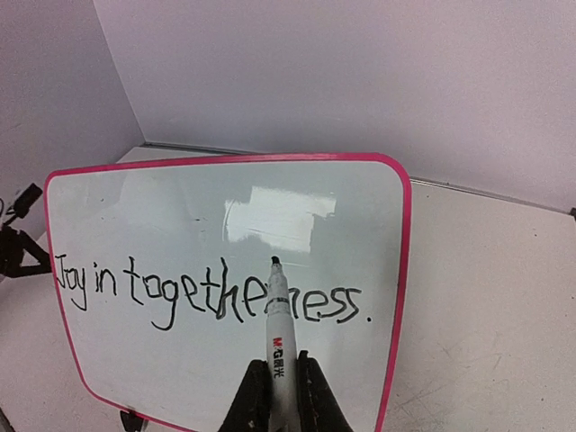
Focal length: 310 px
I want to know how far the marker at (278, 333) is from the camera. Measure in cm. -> 10.2 centimeters
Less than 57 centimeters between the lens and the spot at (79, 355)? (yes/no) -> yes
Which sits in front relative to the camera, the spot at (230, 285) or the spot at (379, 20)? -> the spot at (230, 285)
